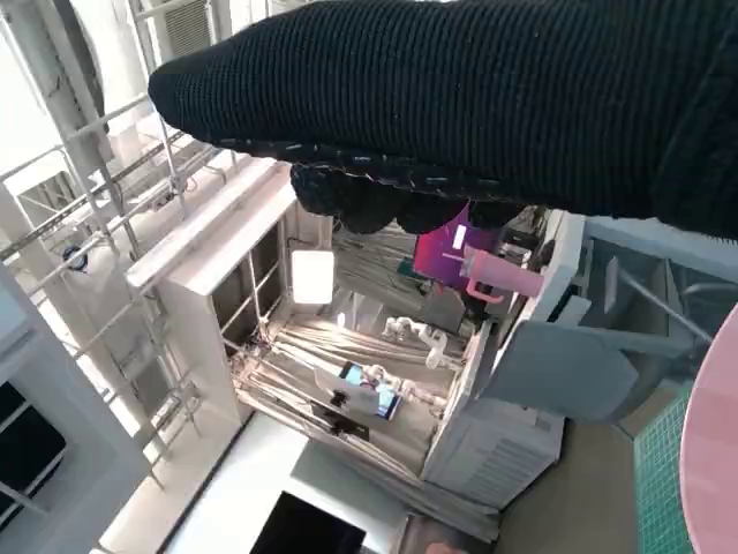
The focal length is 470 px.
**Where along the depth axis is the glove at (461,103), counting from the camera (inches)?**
2.6 inches

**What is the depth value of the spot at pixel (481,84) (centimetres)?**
6.4 centimetres

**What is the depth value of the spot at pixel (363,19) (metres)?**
0.068 metres

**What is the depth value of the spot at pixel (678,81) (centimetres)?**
5.3 centimetres

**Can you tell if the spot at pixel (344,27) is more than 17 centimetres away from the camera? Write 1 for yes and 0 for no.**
0

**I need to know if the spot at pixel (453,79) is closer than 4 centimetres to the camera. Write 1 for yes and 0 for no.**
0

